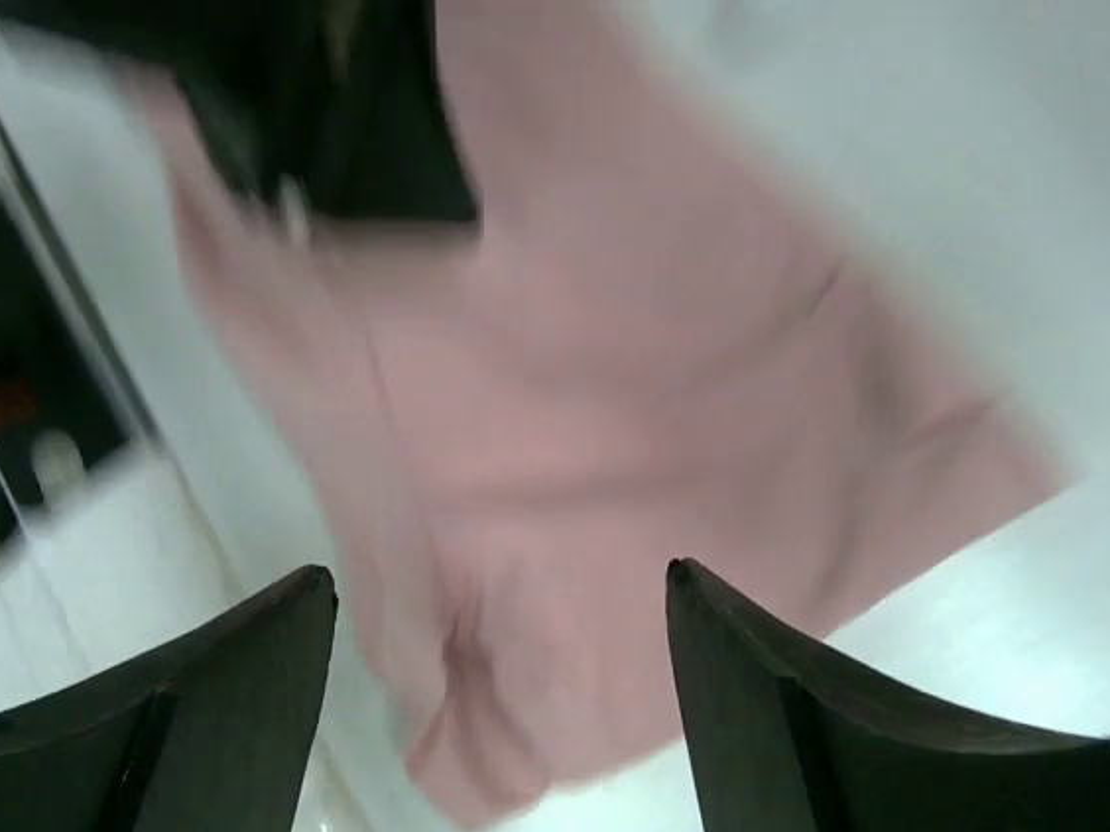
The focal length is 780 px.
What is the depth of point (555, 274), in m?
0.363
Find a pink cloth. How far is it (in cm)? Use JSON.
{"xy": [577, 394], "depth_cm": 35.8}
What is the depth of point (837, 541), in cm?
33.5
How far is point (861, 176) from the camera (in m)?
0.342
